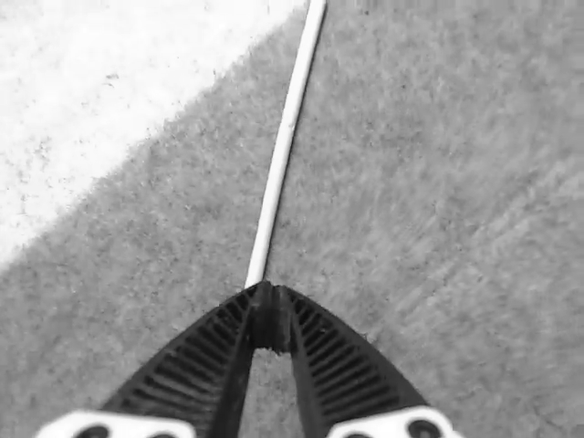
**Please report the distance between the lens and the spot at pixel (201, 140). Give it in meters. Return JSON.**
{"result_m": 0.160}

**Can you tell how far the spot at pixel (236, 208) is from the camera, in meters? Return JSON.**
{"result_m": 0.156}

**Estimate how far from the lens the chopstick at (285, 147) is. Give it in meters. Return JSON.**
{"result_m": 0.155}

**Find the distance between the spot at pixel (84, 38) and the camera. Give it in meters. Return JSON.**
{"result_m": 0.168}

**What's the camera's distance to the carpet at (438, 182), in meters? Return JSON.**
{"result_m": 0.151}

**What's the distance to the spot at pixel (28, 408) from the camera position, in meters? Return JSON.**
{"result_m": 0.158}

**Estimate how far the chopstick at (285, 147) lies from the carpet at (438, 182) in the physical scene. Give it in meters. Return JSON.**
{"result_m": 0.058}

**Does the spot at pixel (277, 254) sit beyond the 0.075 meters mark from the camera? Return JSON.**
{"result": true}

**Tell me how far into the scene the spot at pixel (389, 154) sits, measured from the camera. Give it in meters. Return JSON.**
{"result_m": 0.153}

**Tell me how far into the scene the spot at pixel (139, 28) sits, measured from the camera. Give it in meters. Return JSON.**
{"result_m": 0.166}

